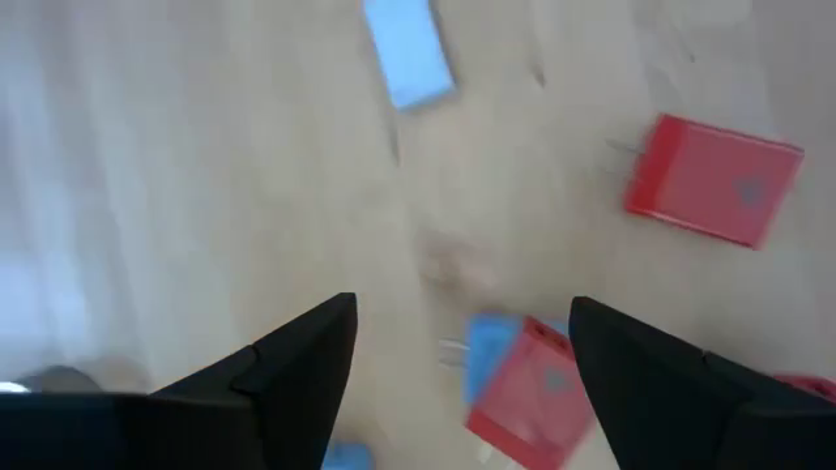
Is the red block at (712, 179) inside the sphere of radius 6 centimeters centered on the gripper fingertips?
no
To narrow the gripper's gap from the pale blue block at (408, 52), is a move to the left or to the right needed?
left
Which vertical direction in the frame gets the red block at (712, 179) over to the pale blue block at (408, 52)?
up
